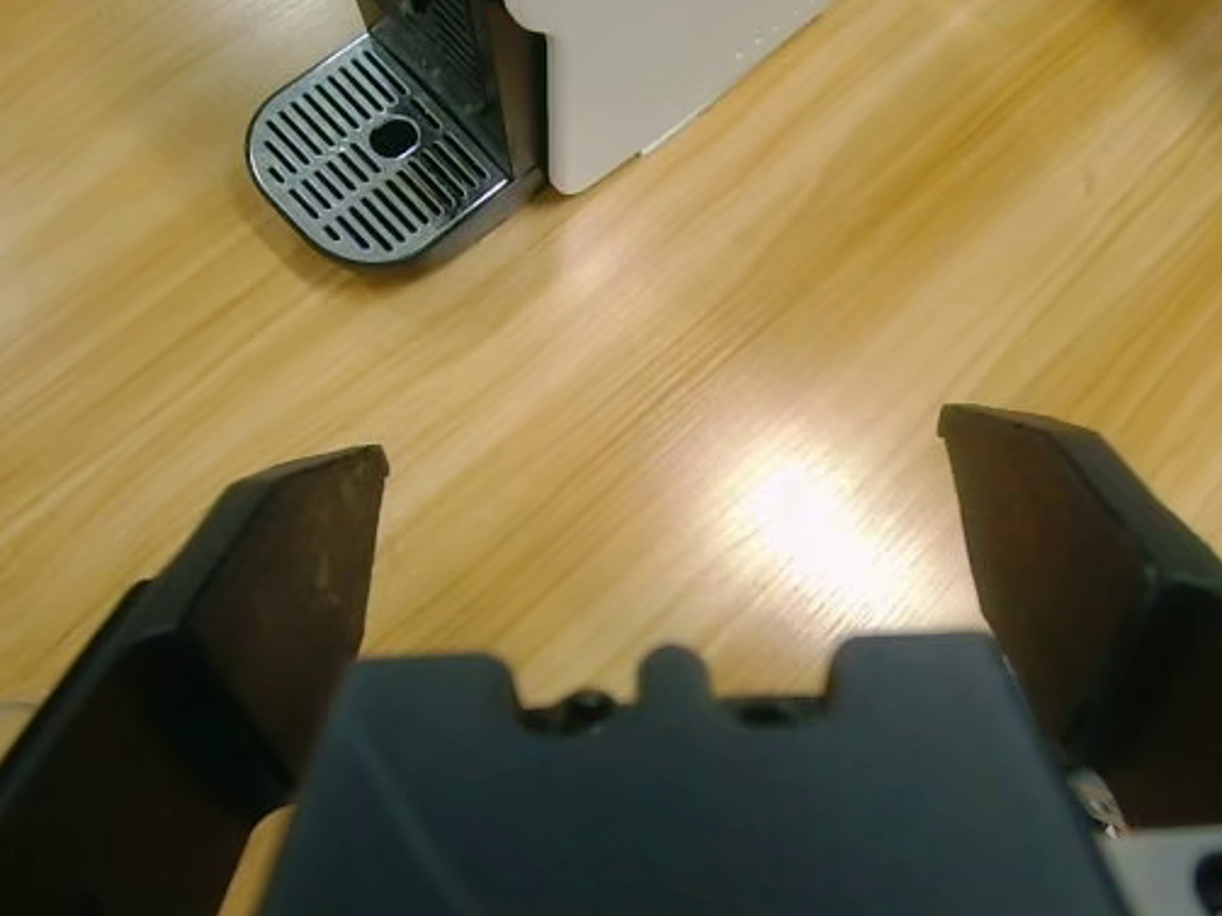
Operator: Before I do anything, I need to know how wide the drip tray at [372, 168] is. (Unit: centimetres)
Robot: 8.4 cm.
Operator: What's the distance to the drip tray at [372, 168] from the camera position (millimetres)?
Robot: 277 mm.
